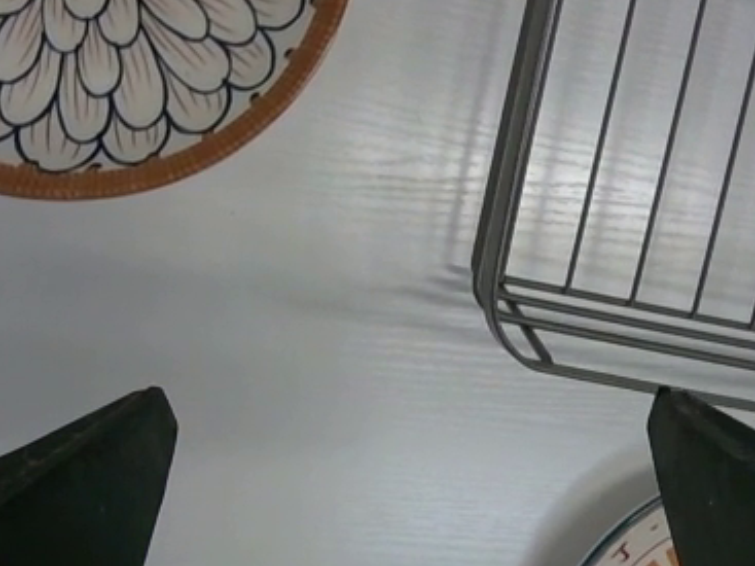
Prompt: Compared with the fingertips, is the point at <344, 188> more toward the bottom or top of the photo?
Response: top

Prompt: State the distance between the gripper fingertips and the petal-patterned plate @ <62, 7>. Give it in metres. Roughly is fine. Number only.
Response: 0.23

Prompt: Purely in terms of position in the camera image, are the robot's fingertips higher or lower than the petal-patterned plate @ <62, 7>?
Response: lower

